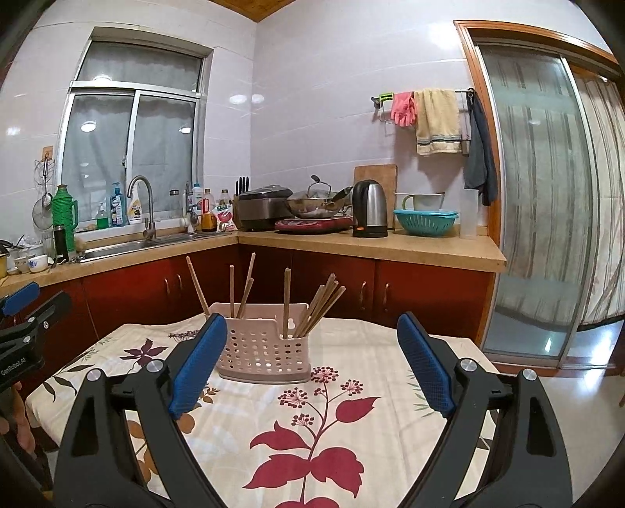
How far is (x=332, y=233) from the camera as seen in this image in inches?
43.79

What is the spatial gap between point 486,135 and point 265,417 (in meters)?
1.285

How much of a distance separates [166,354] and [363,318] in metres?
0.633

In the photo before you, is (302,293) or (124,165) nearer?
(302,293)

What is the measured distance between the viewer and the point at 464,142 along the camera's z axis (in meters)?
0.896

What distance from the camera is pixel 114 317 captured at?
2.204 ft

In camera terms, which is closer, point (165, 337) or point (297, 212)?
point (165, 337)

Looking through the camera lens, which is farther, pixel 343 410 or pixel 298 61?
pixel 298 61

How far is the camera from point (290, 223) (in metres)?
1.114

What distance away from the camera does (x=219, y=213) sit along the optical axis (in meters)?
1.374

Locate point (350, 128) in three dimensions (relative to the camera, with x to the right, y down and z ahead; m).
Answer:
(0.225, -0.737, 1.301)

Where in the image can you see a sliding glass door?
(547,195)

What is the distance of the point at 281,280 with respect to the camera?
103.8 cm

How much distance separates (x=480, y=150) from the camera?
2.705 feet

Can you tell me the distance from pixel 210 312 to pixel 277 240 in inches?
24.23

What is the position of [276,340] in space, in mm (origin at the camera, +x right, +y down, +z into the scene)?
(-62, 150, 388)

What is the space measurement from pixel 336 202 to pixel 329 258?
0.358 metres

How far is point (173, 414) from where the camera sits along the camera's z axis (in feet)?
0.182
